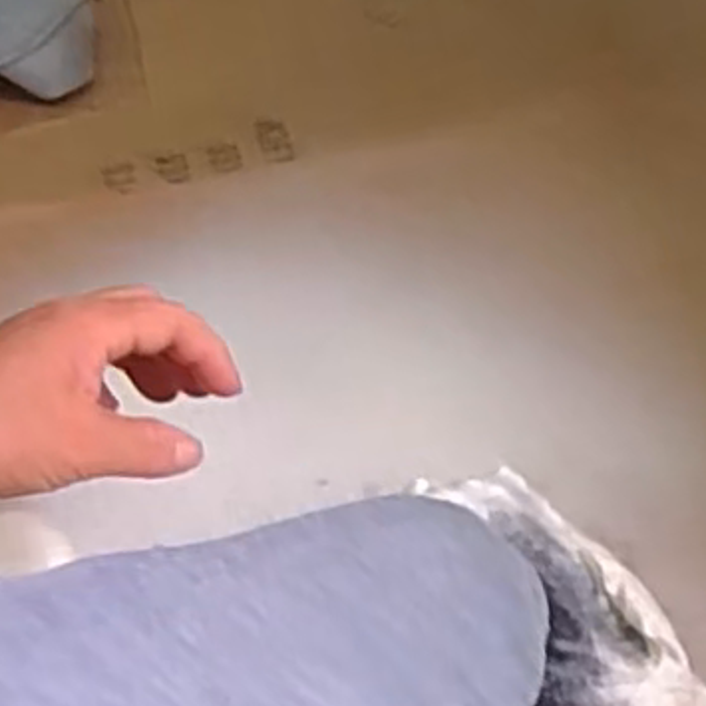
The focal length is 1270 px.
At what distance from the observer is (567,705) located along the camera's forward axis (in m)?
0.488

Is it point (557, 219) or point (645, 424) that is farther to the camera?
point (557, 219)

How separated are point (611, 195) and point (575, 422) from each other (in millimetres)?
160

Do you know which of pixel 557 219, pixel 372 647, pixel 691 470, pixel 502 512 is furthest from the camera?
pixel 557 219

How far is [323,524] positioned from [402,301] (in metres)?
0.231

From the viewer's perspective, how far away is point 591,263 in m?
0.724

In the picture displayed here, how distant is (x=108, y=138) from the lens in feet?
2.842

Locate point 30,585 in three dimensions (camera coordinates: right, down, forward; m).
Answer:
(-0.117, 0.084, 0.450)

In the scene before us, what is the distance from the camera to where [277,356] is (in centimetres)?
69.7

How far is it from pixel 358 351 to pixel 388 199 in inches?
4.47

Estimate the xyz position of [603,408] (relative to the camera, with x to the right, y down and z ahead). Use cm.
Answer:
(13.0, 3.0, 66.9)

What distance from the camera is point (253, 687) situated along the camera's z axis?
44.2 cm

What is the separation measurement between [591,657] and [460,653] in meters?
0.063

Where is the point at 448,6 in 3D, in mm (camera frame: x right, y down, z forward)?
(70, -257, 991)

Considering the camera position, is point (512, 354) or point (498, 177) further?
point (498, 177)

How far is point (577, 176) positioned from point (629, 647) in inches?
13.31

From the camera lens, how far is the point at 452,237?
0.745 metres

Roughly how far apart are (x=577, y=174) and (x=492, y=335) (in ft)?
0.432

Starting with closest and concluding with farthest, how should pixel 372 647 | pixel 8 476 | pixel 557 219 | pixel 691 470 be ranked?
pixel 8 476 → pixel 372 647 → pixel 691 470 → pixel 557 219

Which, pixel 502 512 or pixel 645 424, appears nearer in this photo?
pixel 502 512

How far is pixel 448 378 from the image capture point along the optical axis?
0.684m

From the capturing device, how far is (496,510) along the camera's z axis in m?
0.549

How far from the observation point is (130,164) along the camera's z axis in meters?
0.831
